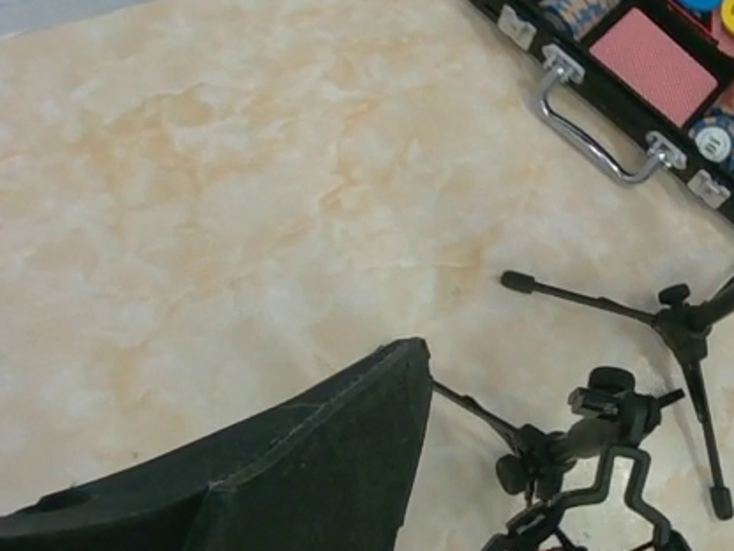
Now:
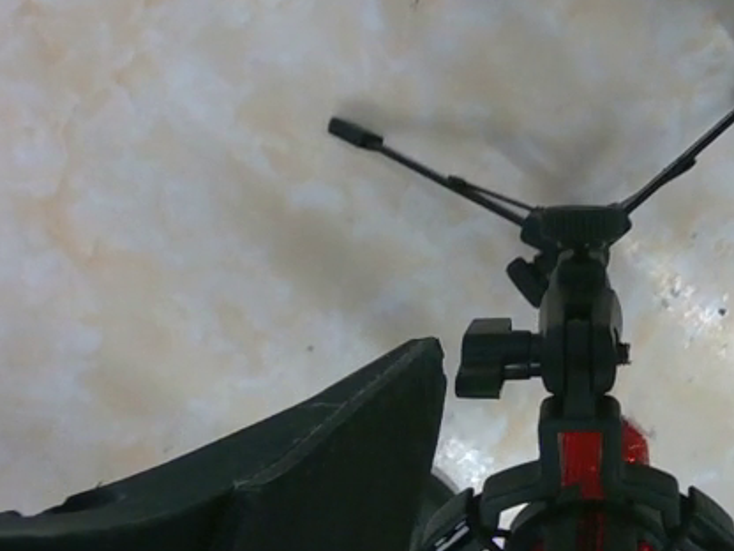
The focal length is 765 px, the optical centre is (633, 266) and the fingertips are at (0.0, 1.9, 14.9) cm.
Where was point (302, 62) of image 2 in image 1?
[368, 307]
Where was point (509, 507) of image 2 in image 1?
[542, 541]
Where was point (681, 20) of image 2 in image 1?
[622, 346]
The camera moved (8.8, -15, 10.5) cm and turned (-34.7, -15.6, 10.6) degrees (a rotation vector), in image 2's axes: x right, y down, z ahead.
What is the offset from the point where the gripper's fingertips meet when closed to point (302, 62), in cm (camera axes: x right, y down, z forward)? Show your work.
Same point in image 1: (368, 307)
Lens distortion: small
Corrected for the turn = (368, 307) rotated by (34.7, 15.6, -10.6) degrees = (535, -155)
Disparity in x = 535 - 302 = 233 px
Pixels from centre = 535 - 633 = -98 px
Depth = (focal length * move right - pixels from centre * move ahead) / disparity = (765 * 8.8 - (-98) * 10.5) / 233 = (6732 - (-1029)) / 233 = 7761 / 233 = 33.3 cm
Right of the camera ~ -14.5 cm
Down from the camera ~ -9.0 cm
Offset = (right, down, depth) - fingertips = (-14.5, -9.0, 33.3) - (0.0, 1.9, 14.9) = (-14.5, -10.9, 18.4) cm
Between the fingers? no
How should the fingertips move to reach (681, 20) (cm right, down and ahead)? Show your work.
Same point in image 1: (622, 346)
Lens distortion: small
Corrected for the turn = (622, 346) rotated by (34.7, 15.6, -10.6) degrees = (822, -182)
Disparity in y = -182 - 20 = -202 px
Pixels from centre = -182 - 266 = -448 px
Depth = (focal length * move down - pixels from centre * move ahead) / disparity = (765 * (-15) - (-448) * 10.5) / (-202) = (-11475 - (-4704)) / (-202) = -6771 / (-202) = 33.5 cm
Right of the camera = (x - centre x) * depth / focal length = (681 - 633) * 33.5 / 765 = 2.1 cm
Down from the camera = (y - centre y) * depth / focal length = (20 - 266) * 33.5 / 765 = -10.8 cm
Offset = (right, down, depth) - fingertips = (2.1, -10.8, 33.5) - (0.0, 1.9, 14.9) = (2.1, -12.7, 18.6) cm
Between the fingers? no
